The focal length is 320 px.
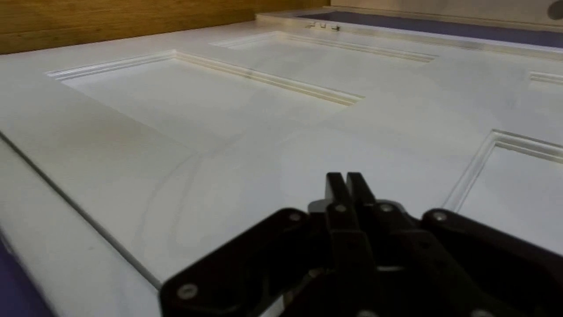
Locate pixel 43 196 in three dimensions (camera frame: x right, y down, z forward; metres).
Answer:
(-0.187, 0.029, 0.251)

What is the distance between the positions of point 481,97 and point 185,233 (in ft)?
1.722

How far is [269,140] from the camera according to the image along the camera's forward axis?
405 mm

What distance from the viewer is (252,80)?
64.1 centimetres

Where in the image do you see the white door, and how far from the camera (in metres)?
(246, 145), 0.392 metres

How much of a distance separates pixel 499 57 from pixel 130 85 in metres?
0.848

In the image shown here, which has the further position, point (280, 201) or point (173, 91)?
point (173, 91)

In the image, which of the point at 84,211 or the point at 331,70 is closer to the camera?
the point at 84,211

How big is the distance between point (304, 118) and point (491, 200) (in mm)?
259

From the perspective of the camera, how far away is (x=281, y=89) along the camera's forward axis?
0.597 meters

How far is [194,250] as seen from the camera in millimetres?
236

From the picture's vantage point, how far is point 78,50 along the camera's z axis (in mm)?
749

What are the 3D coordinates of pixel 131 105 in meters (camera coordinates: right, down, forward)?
(-0.241, -0.087, 0.512)

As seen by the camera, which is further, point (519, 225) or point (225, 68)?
point (225, 68)

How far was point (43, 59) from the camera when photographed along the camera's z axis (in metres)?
0.682

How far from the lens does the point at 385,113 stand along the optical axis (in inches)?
18.45

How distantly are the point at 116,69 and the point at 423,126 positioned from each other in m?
0.611

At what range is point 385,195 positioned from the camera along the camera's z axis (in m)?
0.295
